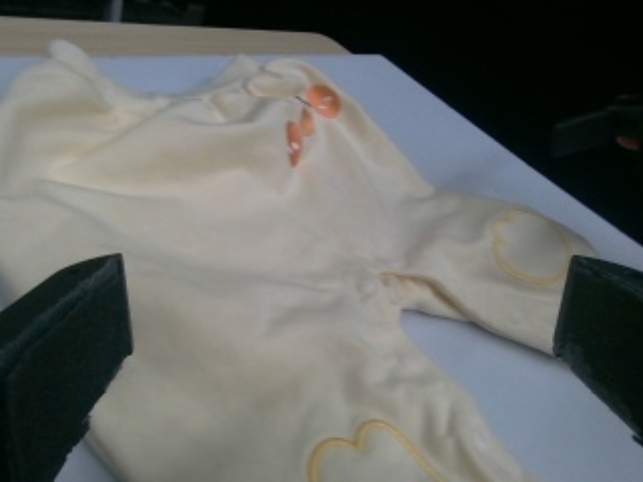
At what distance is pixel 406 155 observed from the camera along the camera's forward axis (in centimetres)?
42.0

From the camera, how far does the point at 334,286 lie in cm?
22.8

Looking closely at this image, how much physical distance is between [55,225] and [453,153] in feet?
1.309

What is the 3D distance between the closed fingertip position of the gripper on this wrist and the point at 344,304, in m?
0.105

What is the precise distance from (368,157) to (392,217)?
0.075 metres

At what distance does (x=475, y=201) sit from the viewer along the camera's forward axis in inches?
13.25

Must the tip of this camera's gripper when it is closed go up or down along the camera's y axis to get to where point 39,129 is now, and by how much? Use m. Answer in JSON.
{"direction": "up", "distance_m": 0.058}

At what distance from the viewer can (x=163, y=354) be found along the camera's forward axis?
159 millimetres

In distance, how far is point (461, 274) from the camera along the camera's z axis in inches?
10.94

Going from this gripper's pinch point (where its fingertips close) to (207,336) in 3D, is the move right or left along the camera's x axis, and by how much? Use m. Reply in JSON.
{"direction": "left", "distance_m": 0.049}

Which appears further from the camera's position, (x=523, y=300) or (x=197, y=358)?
(x=523, y=300)

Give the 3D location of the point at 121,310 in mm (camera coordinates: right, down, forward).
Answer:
(-38, 13, 80)

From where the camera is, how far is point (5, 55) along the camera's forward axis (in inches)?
12.19

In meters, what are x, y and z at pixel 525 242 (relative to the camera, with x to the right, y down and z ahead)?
(0.138, 0.001, 0.302)

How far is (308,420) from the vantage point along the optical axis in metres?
0.170

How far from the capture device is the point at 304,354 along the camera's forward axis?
18.1 centimetres

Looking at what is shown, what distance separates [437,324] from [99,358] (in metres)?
0.226

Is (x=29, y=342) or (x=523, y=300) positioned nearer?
(x=29, y=342)

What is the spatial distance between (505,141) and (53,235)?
604mm

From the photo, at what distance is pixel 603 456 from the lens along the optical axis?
251 millimetres

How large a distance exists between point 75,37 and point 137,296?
1.043ft

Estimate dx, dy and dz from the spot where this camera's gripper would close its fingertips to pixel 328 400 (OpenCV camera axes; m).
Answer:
(-0.002, 0.058, 0.065)

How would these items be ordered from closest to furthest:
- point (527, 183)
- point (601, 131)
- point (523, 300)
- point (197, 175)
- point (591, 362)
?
point (591, 362)
point (197, 175)
point (523, 300)
point (601, 131)
point (527, 183)

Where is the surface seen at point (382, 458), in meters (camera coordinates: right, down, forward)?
(0.023, 0.082, 0.164)

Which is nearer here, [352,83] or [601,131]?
[601,131]

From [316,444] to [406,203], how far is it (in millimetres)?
215

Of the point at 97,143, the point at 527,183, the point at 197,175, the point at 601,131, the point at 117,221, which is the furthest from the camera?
the point at 527,183
